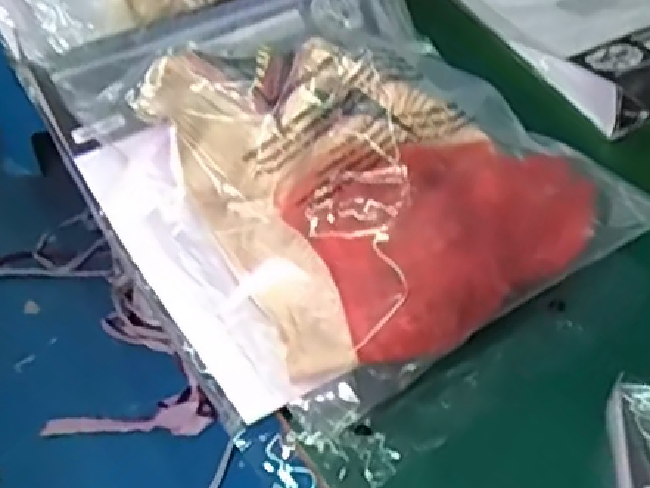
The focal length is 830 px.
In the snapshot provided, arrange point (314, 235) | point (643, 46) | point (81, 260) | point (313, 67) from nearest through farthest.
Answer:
point (314, 235)
point (313, 67)
point (643, 46)
point (81, 260)

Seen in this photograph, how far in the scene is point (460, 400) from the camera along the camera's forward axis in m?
0.523

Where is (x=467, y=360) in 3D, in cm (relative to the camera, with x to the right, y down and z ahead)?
(9.5, 7.7, 54.1)

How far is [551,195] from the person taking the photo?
55.3cm

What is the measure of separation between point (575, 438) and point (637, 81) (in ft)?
1.079

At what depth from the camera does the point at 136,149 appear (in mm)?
665

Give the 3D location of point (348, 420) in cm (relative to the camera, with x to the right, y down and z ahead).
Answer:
(1.5, 10.9, 50.6)

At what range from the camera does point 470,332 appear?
53.1cm

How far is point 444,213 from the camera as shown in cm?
53.6

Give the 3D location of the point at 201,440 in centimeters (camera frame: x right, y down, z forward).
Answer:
(-20.5, 32.6, 137.5)

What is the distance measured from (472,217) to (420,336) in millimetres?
86

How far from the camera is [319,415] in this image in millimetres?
504

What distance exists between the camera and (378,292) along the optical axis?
51.9 centimetres

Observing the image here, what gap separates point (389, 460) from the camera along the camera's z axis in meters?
0.502

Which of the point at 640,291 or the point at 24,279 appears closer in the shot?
the point at 640,291

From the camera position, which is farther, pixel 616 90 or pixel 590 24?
pixel 590 24

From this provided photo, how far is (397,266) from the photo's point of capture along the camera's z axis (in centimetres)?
52.2

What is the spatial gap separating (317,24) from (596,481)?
45.3 centimetres

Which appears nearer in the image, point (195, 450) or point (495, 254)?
point (495, 254)

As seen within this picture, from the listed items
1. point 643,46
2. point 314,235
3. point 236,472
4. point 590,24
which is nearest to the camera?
point 314,235

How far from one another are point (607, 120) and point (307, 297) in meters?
0.325

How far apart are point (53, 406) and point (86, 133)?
3.272ft

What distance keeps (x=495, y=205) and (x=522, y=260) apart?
4.0 cm
